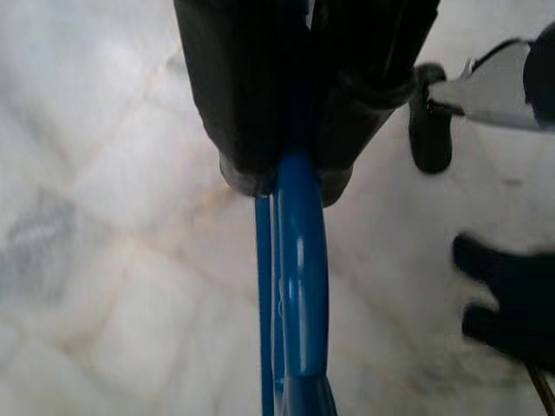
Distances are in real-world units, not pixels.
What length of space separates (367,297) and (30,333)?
1.965 feet

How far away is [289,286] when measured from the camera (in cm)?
6.9

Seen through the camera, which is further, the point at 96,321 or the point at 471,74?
the point at 96,321

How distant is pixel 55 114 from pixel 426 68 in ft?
2.037

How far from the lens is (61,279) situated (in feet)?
1.996

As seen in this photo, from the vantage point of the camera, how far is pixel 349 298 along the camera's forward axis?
607 mm

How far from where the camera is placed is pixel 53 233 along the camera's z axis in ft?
1.980

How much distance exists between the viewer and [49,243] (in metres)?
0.605

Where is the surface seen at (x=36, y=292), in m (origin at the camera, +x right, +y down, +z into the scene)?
(-0.424, 0.137, 0.610)

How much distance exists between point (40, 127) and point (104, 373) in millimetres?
445

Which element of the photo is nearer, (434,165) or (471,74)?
(471,74)

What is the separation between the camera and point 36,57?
58.2 cm

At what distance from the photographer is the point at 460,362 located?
61.8cm

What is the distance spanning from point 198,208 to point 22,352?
0.408 m

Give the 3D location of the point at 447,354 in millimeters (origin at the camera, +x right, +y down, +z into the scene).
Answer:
(304, 248, 616)

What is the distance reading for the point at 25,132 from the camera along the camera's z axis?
59.1 centimetres

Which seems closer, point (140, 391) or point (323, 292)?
point (323, 292)

